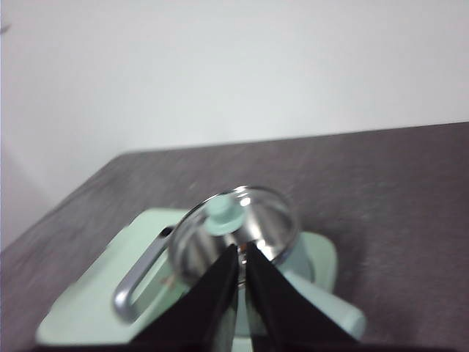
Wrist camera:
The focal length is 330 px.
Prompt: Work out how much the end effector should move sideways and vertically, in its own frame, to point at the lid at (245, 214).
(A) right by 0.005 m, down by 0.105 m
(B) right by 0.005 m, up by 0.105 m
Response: A

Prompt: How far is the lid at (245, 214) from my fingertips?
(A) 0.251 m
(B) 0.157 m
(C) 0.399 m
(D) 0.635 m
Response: A

